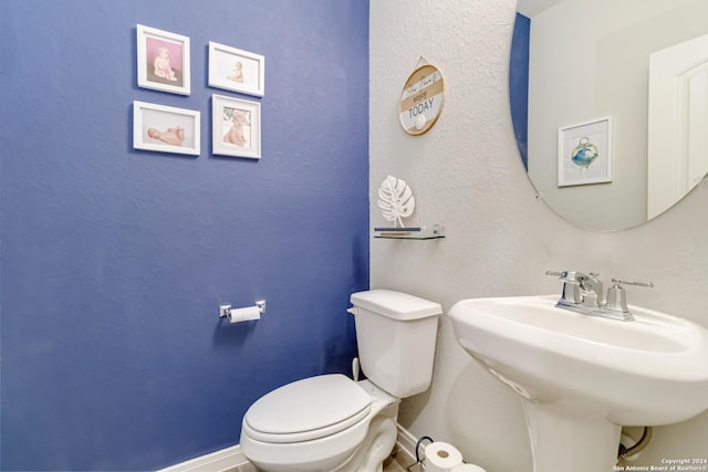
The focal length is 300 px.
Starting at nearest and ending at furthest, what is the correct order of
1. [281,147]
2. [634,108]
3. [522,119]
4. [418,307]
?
[634,108] → [522,119] → [418,307] → [281,147]

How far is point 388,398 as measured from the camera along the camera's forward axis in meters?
1.19

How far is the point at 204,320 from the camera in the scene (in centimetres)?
128

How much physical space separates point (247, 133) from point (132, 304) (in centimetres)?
82

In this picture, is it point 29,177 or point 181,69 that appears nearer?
point 29,177

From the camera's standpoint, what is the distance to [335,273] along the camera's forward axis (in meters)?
1.57

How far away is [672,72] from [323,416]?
51.6 inches

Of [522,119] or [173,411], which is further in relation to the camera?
[173,411]

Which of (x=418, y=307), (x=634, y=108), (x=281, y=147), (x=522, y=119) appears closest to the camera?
(x=634, y=108)

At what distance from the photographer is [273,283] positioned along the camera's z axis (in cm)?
141

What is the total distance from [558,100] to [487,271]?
56 cm

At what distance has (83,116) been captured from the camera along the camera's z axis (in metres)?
1.07

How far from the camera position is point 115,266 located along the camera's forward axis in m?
1.12

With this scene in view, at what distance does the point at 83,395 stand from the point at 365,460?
1068 mm

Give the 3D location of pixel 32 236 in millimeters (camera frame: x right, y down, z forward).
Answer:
(-1066, 0, 1011)

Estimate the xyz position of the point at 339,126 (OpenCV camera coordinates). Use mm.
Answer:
(-76, -560, 1557)

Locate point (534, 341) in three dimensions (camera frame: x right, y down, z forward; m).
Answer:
(0.34, 0.20, 0.57)

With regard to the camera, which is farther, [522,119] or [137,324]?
[137,324]

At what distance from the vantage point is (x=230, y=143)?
4.26 feet

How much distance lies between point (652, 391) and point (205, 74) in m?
1.60

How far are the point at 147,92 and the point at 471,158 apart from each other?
4.06 feet

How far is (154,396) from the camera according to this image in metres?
1.19

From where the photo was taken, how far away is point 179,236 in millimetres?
1225
